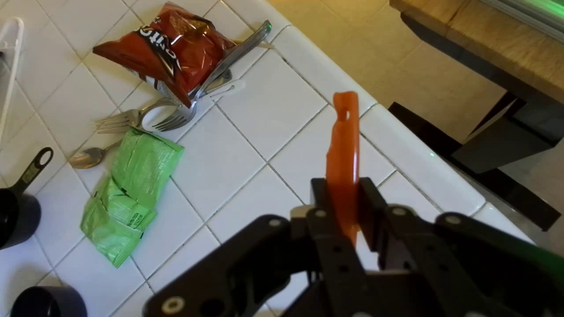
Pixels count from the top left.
Input: Pick the nearer of the spatula and the counter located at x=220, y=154.
Output: spatula
Input: Measure the green sachet for me, longest side. (in inches)
Output: 6.8
Input: Camera-to-red bag range in inches?
Output: 16.8
Input: Tell me the distance between the camera and the green sachet. (in inches)
Output: 16.9
